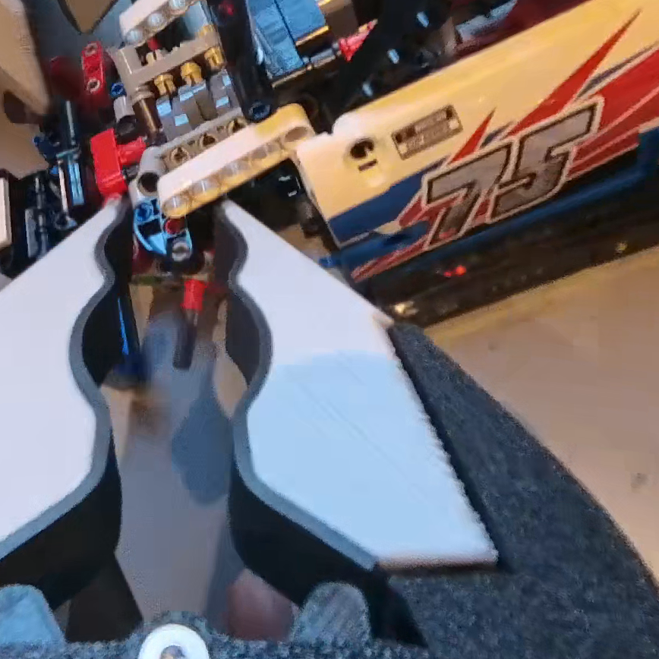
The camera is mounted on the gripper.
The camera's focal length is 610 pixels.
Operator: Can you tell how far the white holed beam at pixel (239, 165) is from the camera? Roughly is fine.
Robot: 0.13 metres
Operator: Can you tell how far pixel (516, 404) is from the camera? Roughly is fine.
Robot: 0.15 metres
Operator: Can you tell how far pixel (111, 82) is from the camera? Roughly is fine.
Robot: 0.18 metres
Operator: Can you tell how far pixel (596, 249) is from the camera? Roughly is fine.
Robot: 0.15 metres
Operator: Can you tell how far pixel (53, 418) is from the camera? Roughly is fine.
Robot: 0.07 metres
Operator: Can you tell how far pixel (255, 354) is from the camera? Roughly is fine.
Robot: 0.10 metres
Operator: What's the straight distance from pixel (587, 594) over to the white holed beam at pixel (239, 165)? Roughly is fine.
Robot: 0.10 metres
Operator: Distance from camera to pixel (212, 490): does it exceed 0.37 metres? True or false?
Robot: false
